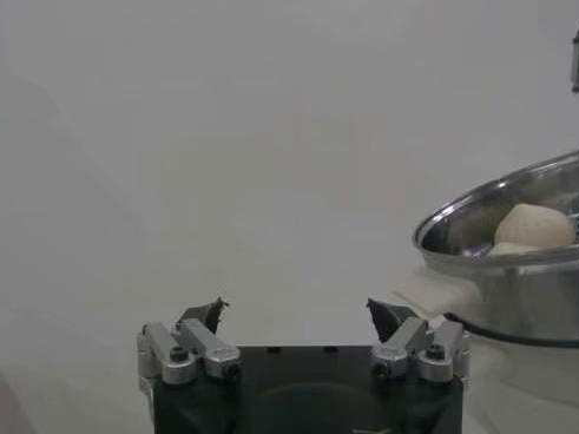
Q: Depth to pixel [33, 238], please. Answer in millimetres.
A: 579 mm
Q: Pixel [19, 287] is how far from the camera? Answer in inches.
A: 23.0 in
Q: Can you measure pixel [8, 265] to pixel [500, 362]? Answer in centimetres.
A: 65.9 cm
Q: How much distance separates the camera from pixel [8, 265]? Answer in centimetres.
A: 57.8 cm
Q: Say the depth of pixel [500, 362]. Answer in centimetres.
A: 31.3 cm
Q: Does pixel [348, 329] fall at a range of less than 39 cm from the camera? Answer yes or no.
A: No
